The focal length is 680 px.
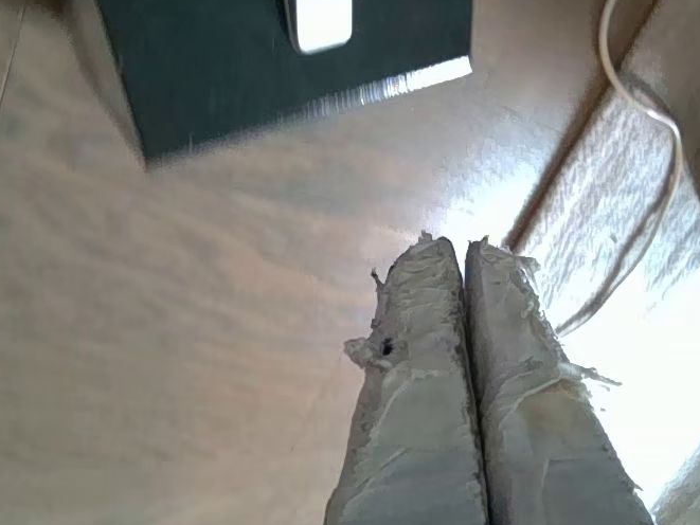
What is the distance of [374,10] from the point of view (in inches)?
11.85

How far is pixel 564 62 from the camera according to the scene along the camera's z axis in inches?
22.61

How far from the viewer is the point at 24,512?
0.559m

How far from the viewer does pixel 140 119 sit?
281 millimetres

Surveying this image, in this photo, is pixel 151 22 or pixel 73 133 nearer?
pixel 151 22

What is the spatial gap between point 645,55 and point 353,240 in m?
0.310

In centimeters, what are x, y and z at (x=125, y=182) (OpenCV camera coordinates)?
(-14.1, -5.0, 44.9)

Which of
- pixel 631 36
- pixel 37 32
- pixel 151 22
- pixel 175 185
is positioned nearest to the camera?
pixel 151 22

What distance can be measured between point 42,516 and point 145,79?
445 mm

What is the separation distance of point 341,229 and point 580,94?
251 millimetres

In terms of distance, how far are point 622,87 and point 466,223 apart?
185mm

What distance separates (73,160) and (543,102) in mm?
381

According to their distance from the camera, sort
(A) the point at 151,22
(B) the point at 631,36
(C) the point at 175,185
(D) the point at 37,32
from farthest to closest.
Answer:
(B) the point at 631,36, (C) the point at 175,185, (D) the point at 37,32, (A) the point at 151,22

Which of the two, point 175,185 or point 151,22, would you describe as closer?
point 151,22

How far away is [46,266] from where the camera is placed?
0.453 meters

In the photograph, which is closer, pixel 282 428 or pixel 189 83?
pixel 189 83

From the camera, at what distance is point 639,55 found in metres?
0.597

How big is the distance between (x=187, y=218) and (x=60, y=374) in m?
0.148

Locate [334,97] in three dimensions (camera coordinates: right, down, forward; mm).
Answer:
(-6, -74, 315)

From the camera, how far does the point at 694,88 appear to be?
64.5 cm

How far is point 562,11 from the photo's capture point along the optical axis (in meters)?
0.541

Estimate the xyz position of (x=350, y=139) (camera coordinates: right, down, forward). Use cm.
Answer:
(0.1, -9.1, 51.4)

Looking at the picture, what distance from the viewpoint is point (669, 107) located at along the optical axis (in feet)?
2.135
